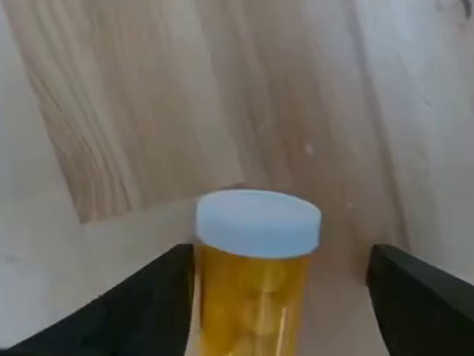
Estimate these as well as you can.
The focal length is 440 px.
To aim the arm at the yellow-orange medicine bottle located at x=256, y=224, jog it 8 millimetres left and 13 millimetres up.
